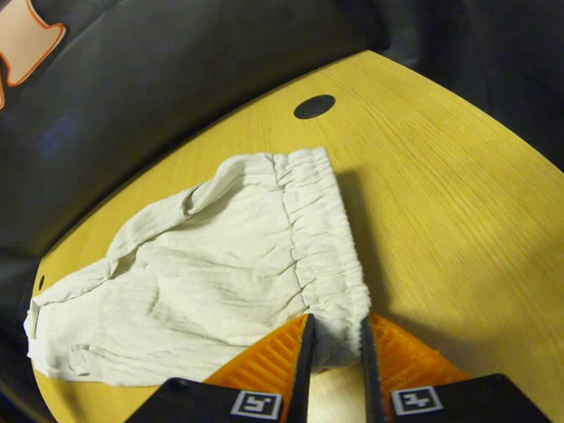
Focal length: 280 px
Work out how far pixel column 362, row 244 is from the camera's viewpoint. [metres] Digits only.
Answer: 0.174
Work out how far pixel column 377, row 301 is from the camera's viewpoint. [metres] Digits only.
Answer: 0.146
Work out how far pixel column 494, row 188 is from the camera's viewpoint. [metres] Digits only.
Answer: 0.143
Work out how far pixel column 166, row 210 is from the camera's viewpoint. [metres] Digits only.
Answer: 0.216
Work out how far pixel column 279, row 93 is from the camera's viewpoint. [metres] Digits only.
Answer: 0.401
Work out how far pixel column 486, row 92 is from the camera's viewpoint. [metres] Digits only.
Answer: 0.338
